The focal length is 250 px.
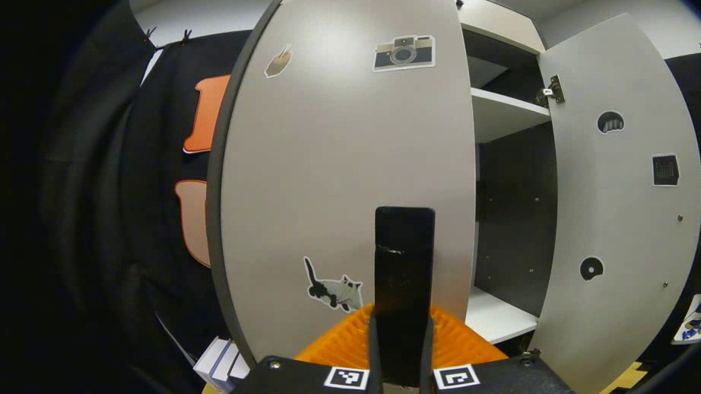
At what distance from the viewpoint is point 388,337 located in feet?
0.305

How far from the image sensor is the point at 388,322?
9.2cm

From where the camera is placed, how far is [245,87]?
0.149m

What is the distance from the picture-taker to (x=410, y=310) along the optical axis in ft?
0.297

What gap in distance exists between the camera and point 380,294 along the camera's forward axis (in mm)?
93

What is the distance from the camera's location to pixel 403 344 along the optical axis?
0.092 meters

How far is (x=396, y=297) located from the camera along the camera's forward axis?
0.298ft

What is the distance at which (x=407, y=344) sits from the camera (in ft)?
0.302

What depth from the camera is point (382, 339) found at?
0.094 m
